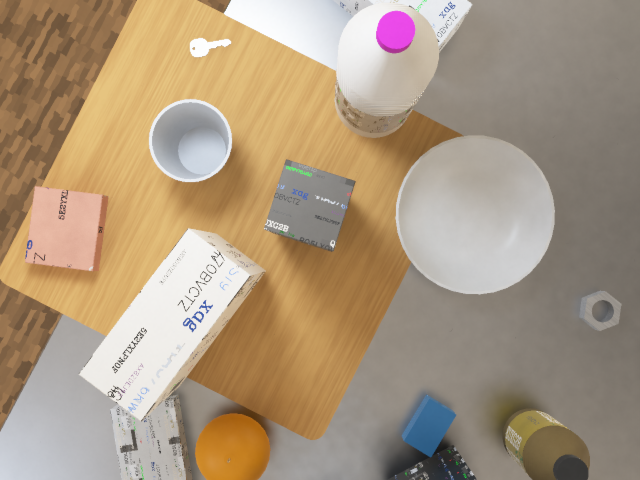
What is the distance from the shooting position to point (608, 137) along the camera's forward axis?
3.287 ft

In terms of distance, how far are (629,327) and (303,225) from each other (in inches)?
17.10

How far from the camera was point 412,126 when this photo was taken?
1.002 m

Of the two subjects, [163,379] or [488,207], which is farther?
[488,207]

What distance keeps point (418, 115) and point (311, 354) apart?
296mm

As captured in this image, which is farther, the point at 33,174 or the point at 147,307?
the point at 33,174

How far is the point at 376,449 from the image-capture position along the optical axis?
0.997 m

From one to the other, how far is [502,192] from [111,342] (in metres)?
0.467

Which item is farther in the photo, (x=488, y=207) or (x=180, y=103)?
(x=488, y=207)

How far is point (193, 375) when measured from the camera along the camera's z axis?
998 mm

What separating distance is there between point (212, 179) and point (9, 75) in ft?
2.989

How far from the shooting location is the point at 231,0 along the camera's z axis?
100.6 centimetres

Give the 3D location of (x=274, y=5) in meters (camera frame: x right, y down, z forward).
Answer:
(-0.052, -0.267, 1.005)

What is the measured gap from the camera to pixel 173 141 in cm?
97.8

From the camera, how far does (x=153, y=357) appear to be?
786 millimetres

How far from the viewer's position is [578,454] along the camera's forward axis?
855 mm

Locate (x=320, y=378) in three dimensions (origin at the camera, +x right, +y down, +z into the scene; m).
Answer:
(0.001, 0.156, 0.998)
